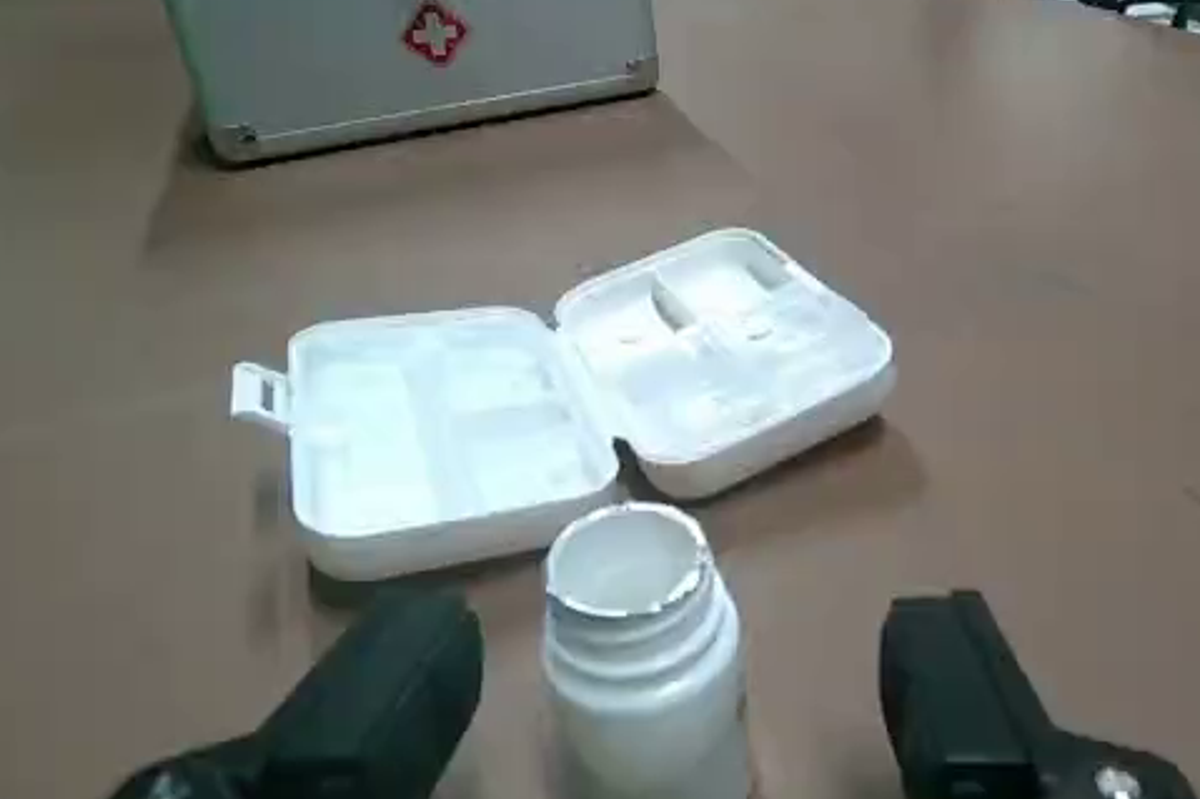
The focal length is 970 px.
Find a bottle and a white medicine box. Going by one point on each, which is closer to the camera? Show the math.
Bottle: at (645, 627), depth ≈ 14.5 cm
White medicine box: at (449, 437), depth ≈ 25.5 cm
Compare the depths: 14.5 < 25.5
Closer: bottle
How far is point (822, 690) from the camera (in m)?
0.195
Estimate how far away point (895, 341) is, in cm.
31.3
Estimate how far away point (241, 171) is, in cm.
51.8
